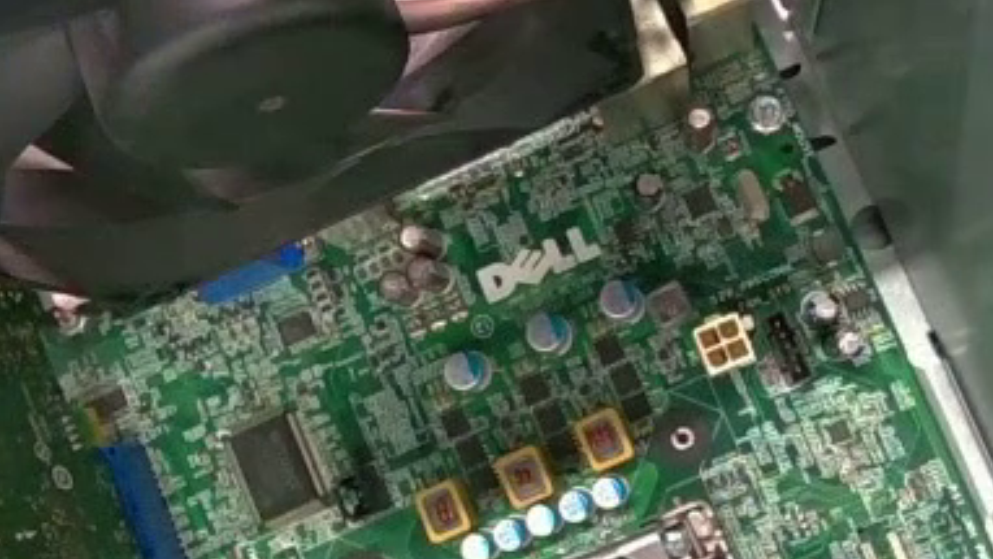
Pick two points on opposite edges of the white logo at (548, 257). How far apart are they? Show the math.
Actual span ≈ 2.4 cm
Endpoints: (481, 289), (585, 241)
Apparent span = √((585 − 481)² + (289 − 241)²) = 115 px
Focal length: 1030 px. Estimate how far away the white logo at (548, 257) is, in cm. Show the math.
Depth = focal length × actual span ÷ apparent span = 1030 × 2.4 ÷ 115 = 21.5 cm
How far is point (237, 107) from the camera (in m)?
0.123
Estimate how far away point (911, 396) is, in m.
0.214
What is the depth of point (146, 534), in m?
0.214
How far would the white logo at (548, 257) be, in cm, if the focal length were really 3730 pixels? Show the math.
Depth = focal length × actual span ÷ apparent span = 3730 × 2.4 ÷ 115 = 77.8 cm
